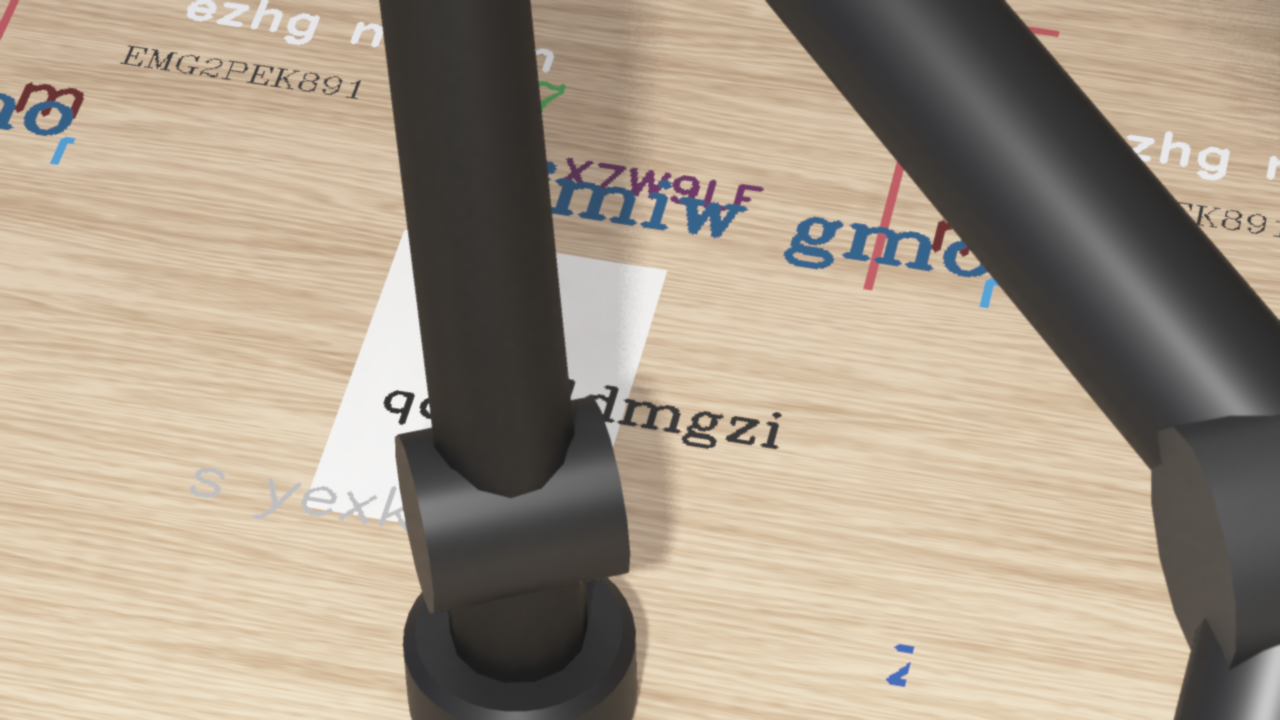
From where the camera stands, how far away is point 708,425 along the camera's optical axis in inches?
56.12

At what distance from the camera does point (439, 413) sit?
4.096 ft

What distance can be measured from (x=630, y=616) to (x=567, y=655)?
1.15 inches

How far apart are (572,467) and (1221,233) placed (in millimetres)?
318

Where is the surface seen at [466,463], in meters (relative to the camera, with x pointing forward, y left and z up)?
(1.251, 0.050, -0.030)

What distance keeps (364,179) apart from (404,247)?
0.118 ft

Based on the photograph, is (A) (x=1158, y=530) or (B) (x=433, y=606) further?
(B) (x=433, y=606)

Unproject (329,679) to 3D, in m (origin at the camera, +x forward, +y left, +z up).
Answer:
(1.357, 0.097, -0.099)

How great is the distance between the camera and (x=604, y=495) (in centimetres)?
125.9

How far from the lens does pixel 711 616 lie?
137.2cm

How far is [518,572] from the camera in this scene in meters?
1.262

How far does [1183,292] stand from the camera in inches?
36.35

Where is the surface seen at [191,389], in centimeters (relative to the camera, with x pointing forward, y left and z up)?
(144.0, 14.8, -1.0)

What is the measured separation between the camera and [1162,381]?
91.8 cm

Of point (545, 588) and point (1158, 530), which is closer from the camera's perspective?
point (1158, 530)

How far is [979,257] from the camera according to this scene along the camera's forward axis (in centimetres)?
95.9

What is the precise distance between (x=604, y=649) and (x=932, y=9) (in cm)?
39.9

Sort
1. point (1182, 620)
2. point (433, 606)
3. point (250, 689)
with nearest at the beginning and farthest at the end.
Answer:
point (1182, 620) → point (433, 606) → point (250, 689)

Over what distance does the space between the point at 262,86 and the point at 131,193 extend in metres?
0.067

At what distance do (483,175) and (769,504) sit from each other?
245mm

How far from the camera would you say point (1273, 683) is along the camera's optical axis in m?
0.896

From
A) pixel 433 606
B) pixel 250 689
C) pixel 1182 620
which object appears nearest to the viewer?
pixel 1182 620

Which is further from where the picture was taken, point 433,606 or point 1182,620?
point 433,606
